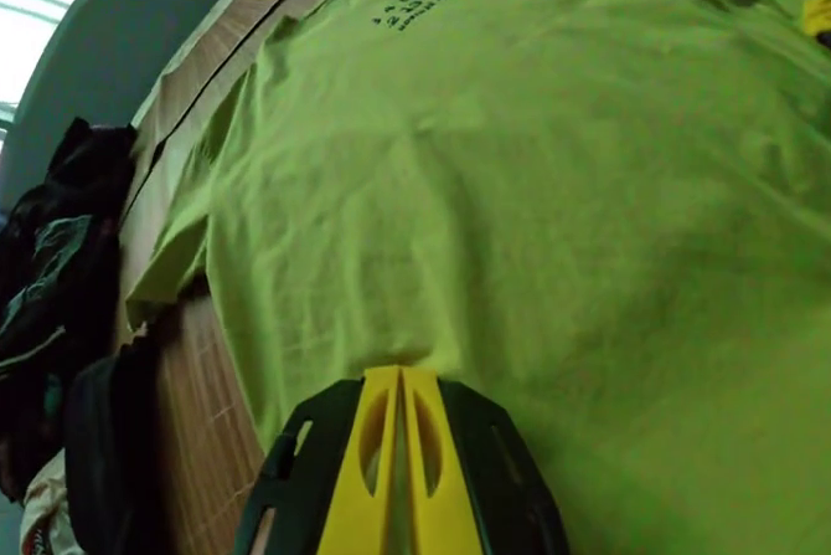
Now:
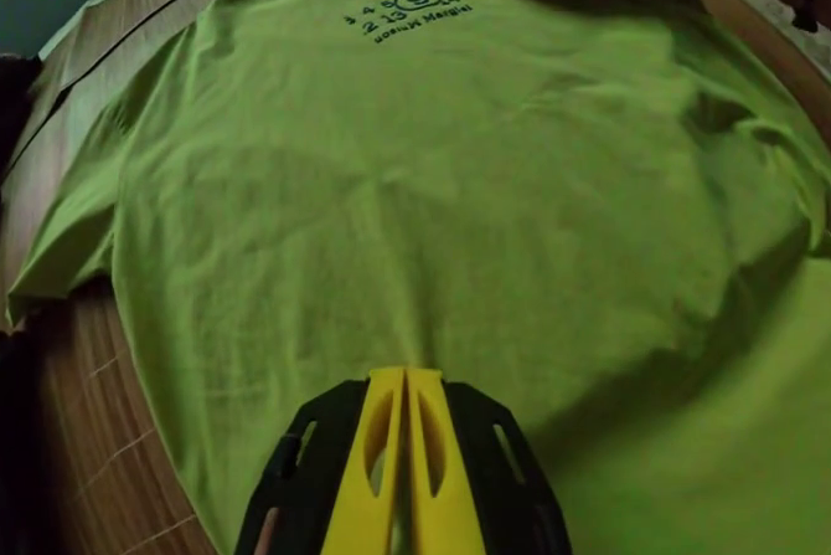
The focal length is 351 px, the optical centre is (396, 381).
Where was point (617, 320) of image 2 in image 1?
[681, 194]
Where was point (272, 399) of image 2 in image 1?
[338, 344]
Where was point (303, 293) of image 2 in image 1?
[360, 244]
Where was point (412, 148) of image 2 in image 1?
[441, 98]
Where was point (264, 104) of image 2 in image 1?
[318, 106]
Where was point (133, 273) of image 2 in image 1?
[223, 264]
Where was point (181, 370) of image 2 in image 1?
[263, 334]
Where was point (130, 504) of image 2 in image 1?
[221, 469]
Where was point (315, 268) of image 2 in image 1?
[369, 220]
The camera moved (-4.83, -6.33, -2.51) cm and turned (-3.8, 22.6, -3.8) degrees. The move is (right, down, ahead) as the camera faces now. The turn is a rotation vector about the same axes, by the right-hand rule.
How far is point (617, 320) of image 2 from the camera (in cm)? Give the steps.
Match in image 1: (681, 194)
Lens distortion: too large to triangulate
Estimated depth ≈ 20.5 cm
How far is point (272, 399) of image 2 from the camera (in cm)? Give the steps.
Match in image 1: (338, 344)
Lens distortion: small
Without the rotation = (338, 344) rotated by (3.8, -22.6, 3.8) degrees = (179, 302)
Shift in y = 302 - 399 = -97 px
Pixels from centre = 302 - 381 = -79 px
Depth = (focal length · move down - pixels from centre · move ahead) / shift = (351 · (-6.33) - (-79) · (-2.51)) / (-97) = (-2221.83 - 198.29) / (-97) = -2420.12 / (-97) = 24.9 cm
